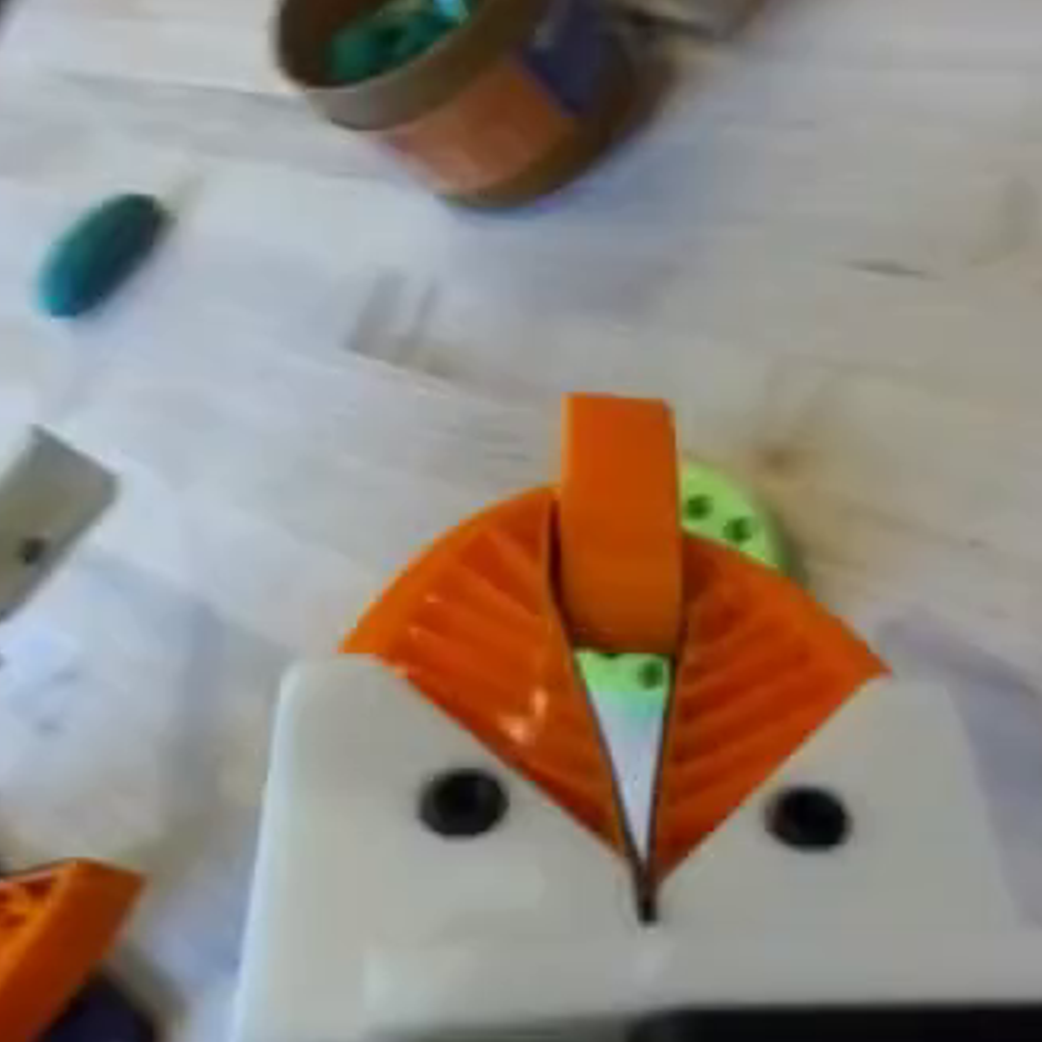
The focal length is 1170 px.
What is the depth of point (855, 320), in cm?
42.5
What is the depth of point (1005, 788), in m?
0.33
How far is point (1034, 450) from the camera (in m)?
0.37
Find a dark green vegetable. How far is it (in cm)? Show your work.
Pixel: (103, 253)
Edge pixels: (42, 309), (152, 199)
Span in pixels = sqrt((152 - 42)^2 + (309 - 199)^2) = 156 px
Physical span: about 8.9 cm
Depth = focal length * physical span / span in pixels = 1170 * 8.9 / 156 = 66.8 cm
